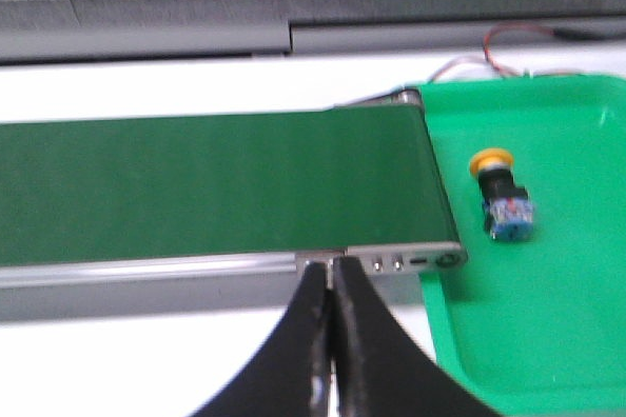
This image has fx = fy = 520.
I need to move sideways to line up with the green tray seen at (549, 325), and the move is 152 millimeters right.
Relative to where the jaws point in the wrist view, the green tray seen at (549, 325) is 170 millimeters down.
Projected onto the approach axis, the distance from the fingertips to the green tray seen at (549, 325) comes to 208 millimeters.
